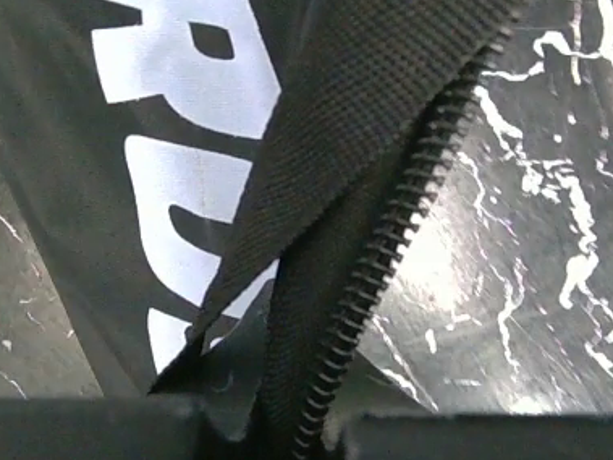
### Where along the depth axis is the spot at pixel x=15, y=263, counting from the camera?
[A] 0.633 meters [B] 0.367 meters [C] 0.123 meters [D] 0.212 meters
D

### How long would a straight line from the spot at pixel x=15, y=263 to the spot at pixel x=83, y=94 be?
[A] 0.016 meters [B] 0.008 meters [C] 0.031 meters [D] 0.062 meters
D

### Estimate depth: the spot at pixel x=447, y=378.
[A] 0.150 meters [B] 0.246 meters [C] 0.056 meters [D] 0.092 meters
B

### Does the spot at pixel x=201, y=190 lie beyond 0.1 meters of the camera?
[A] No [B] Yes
B

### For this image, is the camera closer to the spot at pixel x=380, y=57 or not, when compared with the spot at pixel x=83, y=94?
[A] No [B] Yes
B

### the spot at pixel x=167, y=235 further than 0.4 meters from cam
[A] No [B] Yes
A

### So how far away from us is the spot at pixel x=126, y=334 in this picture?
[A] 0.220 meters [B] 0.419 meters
A

